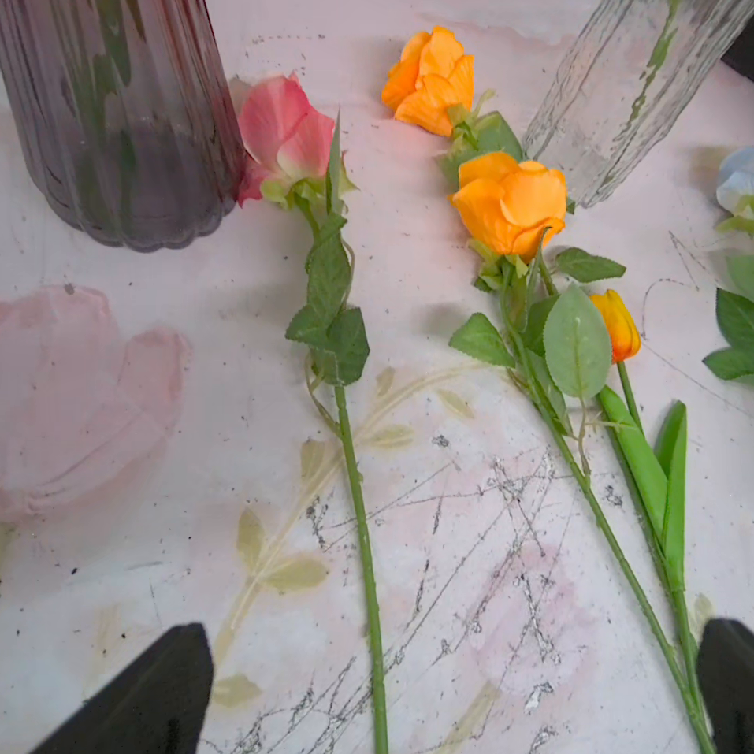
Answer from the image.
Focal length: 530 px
If someone pokes the left side of the pink tulip at pixel (287, 134) from the camera's perspective, does it slide closer or farther with respect to the orange tulip at pixel (429, 84)?
Closer.
If the image were displayed upside down on a monitor, which of the pink tulip at pixel (287, 134) or the tulip stem at pixel (346, 429) would a viewer see further up the screen?
The tulip stem.
Sweeping a vertical line from the image's left edge toward its right, would it reach the pink tulip at pixel (287, 134) before the orange tulip at pixel (429, 84)?
Yes.
Sliding a ruler held flat across the picture from its top edge downward, which of the tulip stem at pixel (346, 429) or the orange tulip at pixel (429, 84) does the ruler reach first?
The orange tulip.
